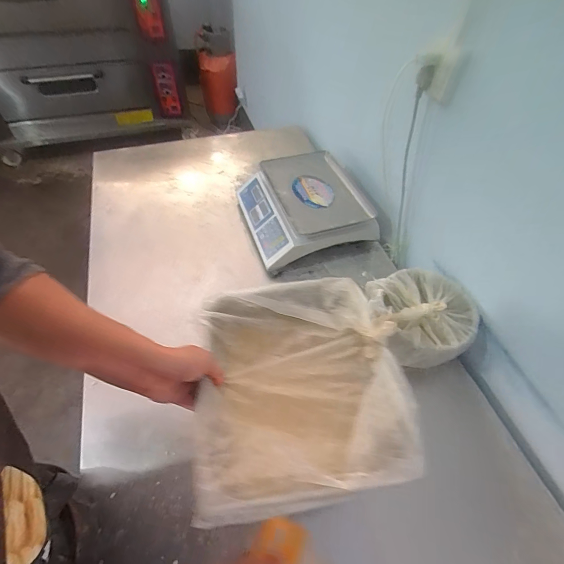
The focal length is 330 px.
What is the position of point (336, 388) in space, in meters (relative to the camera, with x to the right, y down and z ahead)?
(0.076, 0.150, 0.456)

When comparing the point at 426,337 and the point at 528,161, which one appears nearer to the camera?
the point at 426,337

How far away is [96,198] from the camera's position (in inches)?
43.46

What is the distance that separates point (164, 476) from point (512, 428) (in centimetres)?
68.0

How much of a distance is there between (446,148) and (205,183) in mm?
750

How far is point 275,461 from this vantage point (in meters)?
0.388

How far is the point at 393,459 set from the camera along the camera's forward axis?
0.373 metres

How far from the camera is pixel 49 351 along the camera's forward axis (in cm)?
40.1

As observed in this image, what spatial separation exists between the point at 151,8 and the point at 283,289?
244.0cm

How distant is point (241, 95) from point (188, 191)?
164.2 cm

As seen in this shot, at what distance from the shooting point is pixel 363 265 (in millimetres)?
924

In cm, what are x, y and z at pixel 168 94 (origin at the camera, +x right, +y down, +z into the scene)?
(-85.6, -141.4, 248.8)

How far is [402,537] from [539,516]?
0.241 meters

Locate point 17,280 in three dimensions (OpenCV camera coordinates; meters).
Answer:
(-0.318, -0.001, 0.395)

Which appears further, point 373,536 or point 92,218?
point 92,218

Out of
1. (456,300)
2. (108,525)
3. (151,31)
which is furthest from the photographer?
(151,31)

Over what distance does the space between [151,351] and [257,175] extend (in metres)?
0.728

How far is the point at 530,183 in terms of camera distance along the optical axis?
768 millimetres

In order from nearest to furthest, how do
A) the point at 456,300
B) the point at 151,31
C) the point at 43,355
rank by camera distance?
the point at 43,355, the point at 456,300, the point at 151,31

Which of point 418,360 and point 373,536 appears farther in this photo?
point 418,360

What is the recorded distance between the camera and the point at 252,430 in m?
0.442

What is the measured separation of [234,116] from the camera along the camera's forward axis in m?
2.607

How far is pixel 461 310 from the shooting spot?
695 mm
